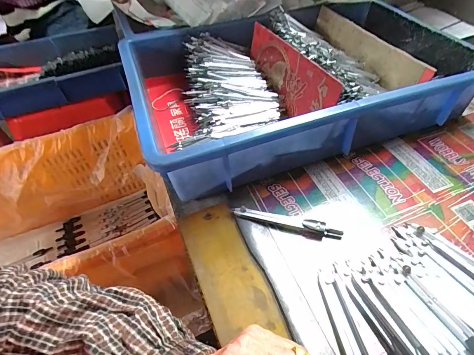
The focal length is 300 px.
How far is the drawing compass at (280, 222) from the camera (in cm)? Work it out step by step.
Opposite edges: (231, 212), (343, 233)
True size ≈ 11.7 cm
Apparent size = √((343 - 231)² + (233 - 212)²) = 114 px
Depth = focal length × true size / apparent size = 300 × 11.7 / 114 = 30.8 cm
